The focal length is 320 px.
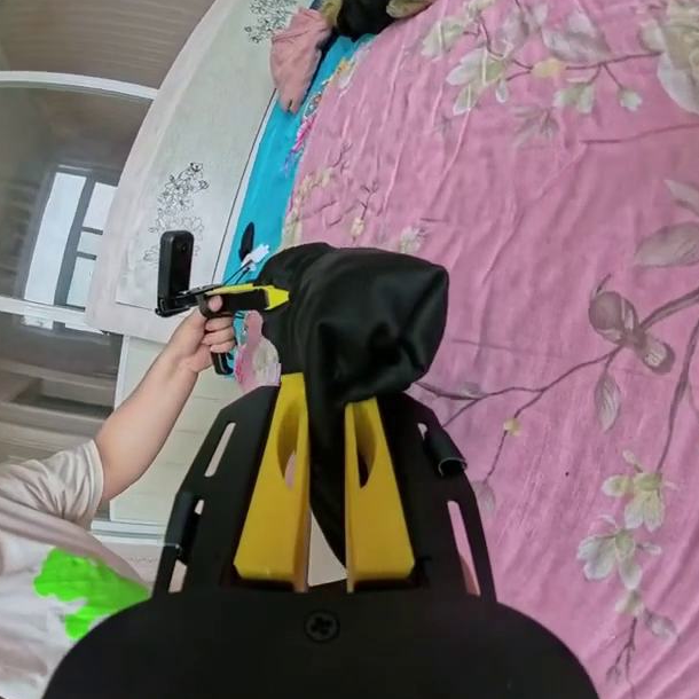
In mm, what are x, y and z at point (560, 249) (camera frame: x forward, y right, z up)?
(216, 164, 79)

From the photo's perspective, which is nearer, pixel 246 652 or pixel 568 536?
pixel 246 652

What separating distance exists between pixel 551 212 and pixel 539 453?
19.0 centimetres

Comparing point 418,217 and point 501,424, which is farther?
point 418,217

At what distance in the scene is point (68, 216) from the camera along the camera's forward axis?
3.413 ft

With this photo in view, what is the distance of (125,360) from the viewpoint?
125.0 centimetres

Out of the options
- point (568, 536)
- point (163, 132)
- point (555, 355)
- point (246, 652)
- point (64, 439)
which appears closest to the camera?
point (246, 652)

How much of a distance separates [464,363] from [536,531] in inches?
5.72

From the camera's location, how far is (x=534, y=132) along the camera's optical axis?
247mm

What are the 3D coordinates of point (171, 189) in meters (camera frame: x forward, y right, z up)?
(1.125, -0.722, 0.682)

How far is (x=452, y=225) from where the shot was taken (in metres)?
0.318

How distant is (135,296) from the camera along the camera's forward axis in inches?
44.70

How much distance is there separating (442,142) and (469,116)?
0.048 meters

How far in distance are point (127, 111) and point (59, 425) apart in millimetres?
2571

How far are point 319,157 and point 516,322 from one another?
0.653 metres

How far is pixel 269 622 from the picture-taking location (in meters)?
0.040

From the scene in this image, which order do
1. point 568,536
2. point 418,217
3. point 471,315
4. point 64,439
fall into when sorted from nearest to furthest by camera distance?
1. point 568,536
2. point 471,315
3. point 418,217
4. point 64,439

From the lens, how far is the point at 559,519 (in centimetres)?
17.1

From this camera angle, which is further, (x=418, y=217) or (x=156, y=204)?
(x=156, y=204)

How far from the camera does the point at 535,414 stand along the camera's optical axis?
0.681 feet

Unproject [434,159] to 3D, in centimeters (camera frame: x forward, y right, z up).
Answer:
(35.5, 10.8, 23.2)

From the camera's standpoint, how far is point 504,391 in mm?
232

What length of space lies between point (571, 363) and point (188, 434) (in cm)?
164.9
